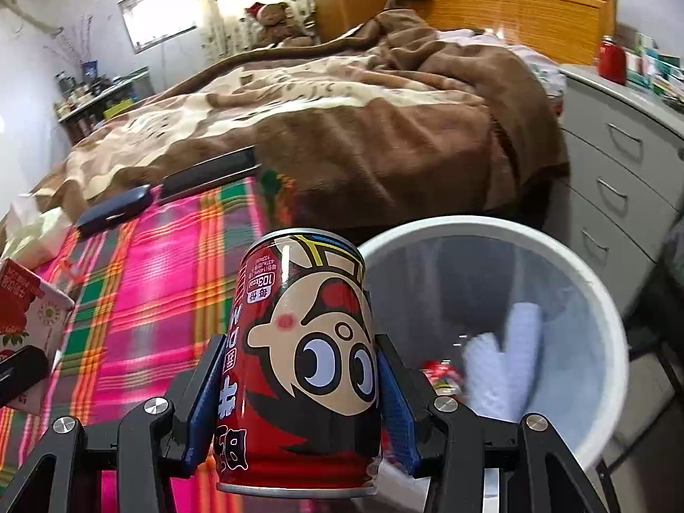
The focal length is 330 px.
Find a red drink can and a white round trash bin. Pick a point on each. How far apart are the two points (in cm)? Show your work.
Red drink can: pixel (299, 401), depth ~ 7.9 cm
White round trash bin: pixel (439, 277), depth ~ 29.3 cm
Difference in the image plane ~ 14.1 cm
Depth difference = 29.3 - 7.9 = 21.4 cm
Straight-line distance = sqrt(difference in the image plane**2 + depth difference**2) = sqrt(14.1**2 + 21.4**2) = 25.6 cm
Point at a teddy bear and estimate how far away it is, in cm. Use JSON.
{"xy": [281, 30], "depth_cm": 200.1}
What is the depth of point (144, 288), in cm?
31.1
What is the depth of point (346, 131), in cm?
62.1
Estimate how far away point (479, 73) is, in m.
0.569
